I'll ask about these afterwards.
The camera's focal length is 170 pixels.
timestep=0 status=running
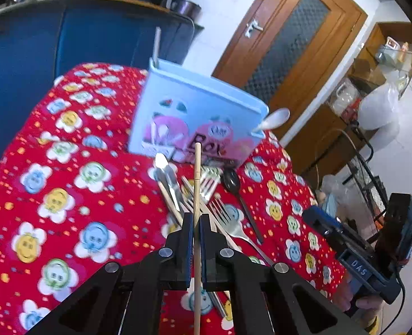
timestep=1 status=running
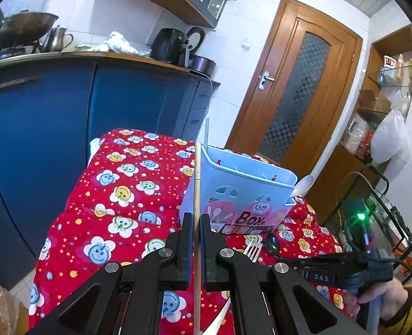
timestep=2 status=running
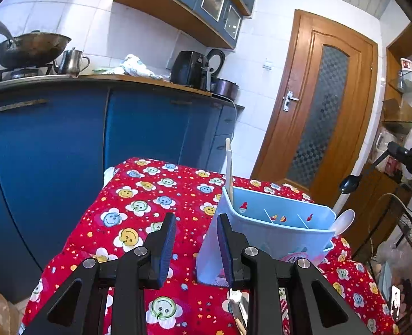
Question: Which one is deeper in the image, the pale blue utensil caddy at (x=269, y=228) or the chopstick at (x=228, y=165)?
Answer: It's the chopstick.

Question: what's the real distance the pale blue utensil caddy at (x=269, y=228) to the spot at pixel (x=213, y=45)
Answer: Around 1.716 metres, point to point.

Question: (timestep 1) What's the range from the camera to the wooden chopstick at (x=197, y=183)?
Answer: 0.144 metres, roughly.

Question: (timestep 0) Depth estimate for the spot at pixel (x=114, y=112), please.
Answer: Depth: 0.243 metres.

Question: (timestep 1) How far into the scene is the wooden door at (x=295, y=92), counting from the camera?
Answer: I'd say 1.258 metres.

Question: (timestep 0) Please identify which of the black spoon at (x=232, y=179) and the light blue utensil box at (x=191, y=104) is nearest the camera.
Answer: That's the light blue utensil box.

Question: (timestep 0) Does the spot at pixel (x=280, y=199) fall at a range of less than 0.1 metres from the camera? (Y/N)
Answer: N

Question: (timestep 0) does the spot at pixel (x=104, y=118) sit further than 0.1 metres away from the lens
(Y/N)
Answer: Y

